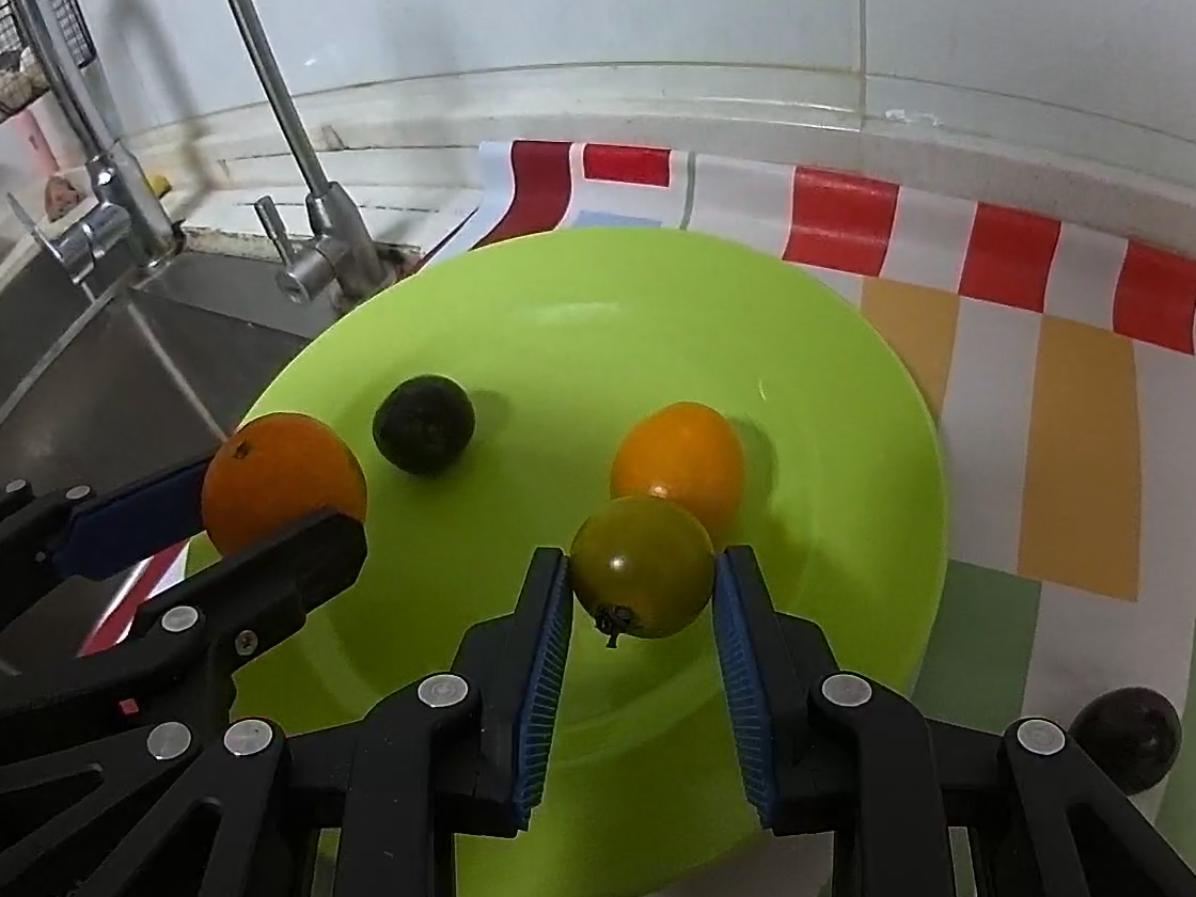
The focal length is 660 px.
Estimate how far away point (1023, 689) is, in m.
0.126
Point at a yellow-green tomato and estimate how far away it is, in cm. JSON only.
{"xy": [644, 564], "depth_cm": 11.3}
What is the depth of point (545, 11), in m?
0.260
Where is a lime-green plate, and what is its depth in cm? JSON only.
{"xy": [825, 340], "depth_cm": 19.0}
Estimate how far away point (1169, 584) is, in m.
0.132
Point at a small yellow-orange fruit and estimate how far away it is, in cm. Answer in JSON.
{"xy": [678, 465], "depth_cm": 15.0}
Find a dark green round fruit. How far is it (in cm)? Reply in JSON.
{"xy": [425, 425], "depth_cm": 18.1}
